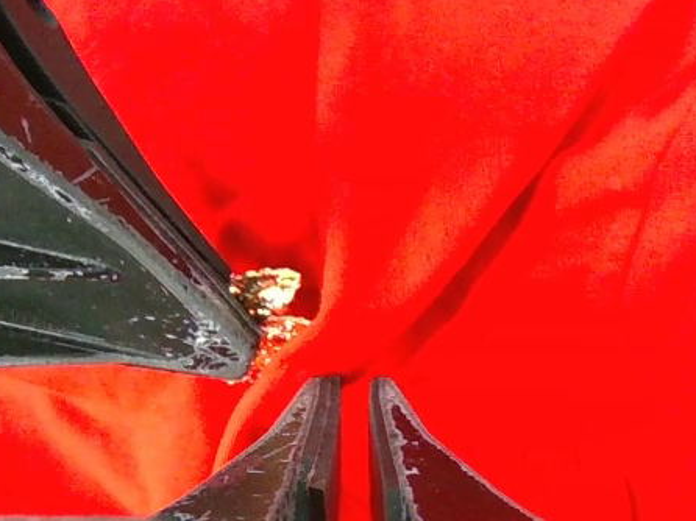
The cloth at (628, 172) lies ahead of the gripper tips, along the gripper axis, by 4.1 centimetres.
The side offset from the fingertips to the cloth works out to 6.3 centimetres to the right.
